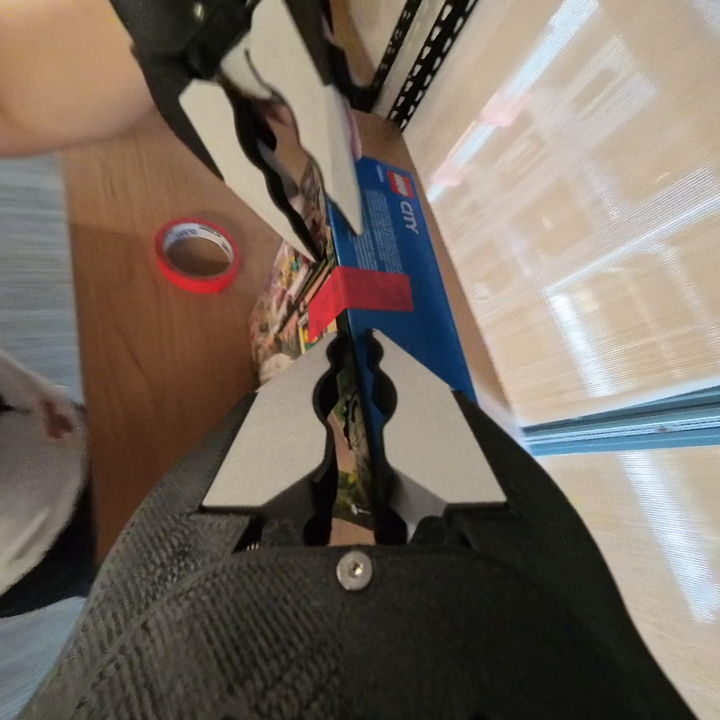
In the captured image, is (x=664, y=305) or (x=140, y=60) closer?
(x=140, y=60)

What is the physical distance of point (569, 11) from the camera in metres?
0.408

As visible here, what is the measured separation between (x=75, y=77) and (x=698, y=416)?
2.354 ft

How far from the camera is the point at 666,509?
1.306 feet

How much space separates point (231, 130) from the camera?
15.4 centimetres

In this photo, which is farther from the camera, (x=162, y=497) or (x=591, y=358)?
(x=591, y=358)

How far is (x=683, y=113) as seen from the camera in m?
0.336

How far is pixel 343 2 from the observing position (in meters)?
0.787

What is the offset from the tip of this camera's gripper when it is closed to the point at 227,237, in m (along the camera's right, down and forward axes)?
(-0.173, -0.149, 0.245)

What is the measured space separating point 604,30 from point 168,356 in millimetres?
671

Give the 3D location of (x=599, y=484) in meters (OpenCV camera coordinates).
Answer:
(0.367, 0.191, 0.464)

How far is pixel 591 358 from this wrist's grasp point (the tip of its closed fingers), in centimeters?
45.3

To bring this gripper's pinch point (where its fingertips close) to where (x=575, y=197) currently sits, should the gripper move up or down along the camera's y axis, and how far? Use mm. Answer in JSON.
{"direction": "up", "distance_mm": 220}

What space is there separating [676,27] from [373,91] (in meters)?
0.576

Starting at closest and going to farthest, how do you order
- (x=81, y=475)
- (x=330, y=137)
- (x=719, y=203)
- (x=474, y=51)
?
(x=330, y=137) → (x=719, y=203) → (x=81, y=475) → (x=474, y=51)

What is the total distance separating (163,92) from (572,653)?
0.248 metres

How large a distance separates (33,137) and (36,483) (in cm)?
38.5

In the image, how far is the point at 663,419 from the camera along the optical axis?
0.389 metres

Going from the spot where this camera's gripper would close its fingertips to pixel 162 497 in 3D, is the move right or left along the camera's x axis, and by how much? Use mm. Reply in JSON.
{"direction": "left", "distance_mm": 41}

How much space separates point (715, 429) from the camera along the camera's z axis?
351 millimetres

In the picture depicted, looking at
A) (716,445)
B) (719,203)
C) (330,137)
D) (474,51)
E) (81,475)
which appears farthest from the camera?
(474,51)

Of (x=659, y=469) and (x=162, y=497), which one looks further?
(x=659, y=469)

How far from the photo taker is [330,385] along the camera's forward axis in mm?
106

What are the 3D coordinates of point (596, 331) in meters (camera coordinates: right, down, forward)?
(0.342, -0.041, 0.436)

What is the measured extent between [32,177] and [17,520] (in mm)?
1812

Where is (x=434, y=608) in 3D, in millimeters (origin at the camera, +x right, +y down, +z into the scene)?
(11, 38, 46)

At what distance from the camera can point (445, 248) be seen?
0.637 meters
